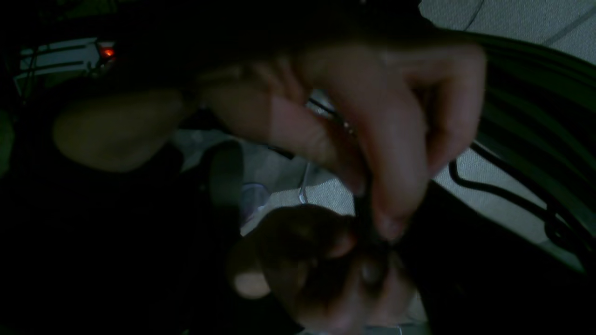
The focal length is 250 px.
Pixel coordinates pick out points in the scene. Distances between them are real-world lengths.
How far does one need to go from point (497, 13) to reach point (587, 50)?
245 mm

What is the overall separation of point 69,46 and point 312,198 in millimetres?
673

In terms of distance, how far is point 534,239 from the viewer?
2.904 ft

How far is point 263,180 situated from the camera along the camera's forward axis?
2.460ft

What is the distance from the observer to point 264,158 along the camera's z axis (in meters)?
0.708

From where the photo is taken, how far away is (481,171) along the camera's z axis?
28.61 inches

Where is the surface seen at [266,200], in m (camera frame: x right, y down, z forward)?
(-0.112, 0.093, 0.784)

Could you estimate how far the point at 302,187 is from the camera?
761 millimetres

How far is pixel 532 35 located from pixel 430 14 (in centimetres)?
23.6

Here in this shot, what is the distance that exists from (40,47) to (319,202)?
753 millimetres

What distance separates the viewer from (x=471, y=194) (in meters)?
0.769

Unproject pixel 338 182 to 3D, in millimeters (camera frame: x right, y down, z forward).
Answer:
(105, 35, 751)

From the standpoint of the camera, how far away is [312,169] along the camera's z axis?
726 millimetres

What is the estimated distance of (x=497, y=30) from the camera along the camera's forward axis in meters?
0.531

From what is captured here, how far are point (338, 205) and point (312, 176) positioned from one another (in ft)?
0.472

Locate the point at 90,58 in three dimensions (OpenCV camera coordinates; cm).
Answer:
(-43.6, -22.9, 51.1)

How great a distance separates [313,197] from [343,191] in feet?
0.308

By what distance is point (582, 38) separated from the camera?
0.537m
